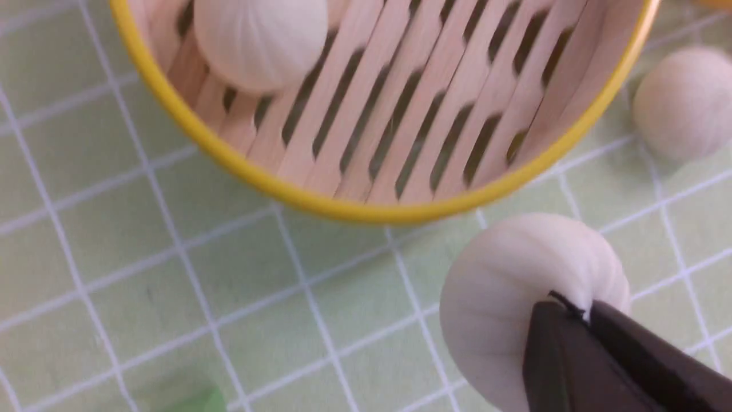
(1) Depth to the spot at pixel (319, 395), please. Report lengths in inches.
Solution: roughly 10.2 inches
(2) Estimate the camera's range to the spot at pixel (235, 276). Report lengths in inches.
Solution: roughly 10.0 inches
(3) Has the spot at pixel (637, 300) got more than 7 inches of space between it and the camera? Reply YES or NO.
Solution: YES
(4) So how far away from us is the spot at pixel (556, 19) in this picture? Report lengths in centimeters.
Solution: roughly 24.0 centimeters
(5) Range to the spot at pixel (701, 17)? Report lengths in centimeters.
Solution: roughly 28.2 centimeters
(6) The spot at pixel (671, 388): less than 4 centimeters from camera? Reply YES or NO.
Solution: NO
